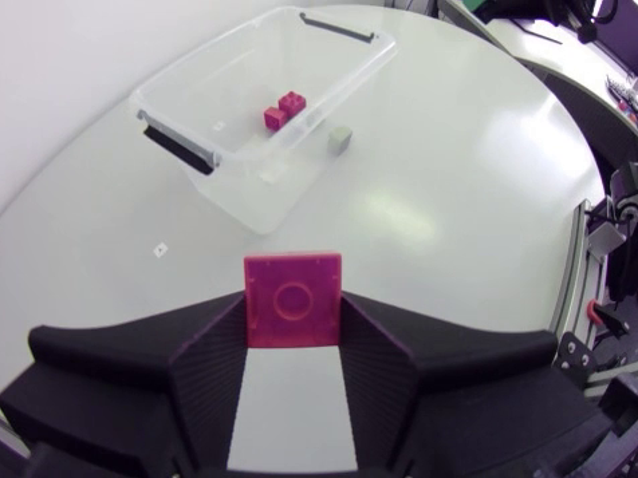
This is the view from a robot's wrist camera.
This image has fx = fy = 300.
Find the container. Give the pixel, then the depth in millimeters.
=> (x=199, y=79), 307 millimetres
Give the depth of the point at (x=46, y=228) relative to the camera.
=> About 361 millimetres.
